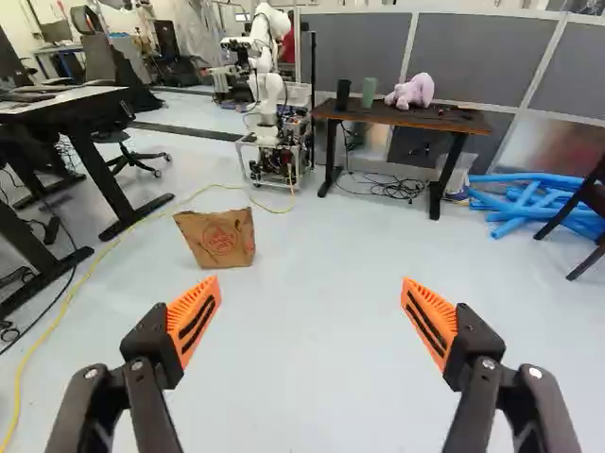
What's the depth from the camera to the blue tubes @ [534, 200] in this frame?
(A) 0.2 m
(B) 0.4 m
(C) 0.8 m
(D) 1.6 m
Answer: D
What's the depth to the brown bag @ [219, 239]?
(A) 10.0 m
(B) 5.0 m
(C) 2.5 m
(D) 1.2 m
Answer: D
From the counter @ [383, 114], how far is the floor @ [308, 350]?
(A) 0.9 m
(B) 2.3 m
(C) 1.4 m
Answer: C
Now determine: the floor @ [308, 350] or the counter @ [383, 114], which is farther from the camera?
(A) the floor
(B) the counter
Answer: B
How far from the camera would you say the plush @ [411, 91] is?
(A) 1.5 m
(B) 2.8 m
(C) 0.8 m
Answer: A
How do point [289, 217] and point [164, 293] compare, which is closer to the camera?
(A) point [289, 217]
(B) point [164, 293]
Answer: B
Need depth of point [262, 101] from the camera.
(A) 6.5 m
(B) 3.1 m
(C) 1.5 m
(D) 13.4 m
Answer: C
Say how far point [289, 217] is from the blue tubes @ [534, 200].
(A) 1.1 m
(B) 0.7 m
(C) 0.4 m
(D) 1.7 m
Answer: D
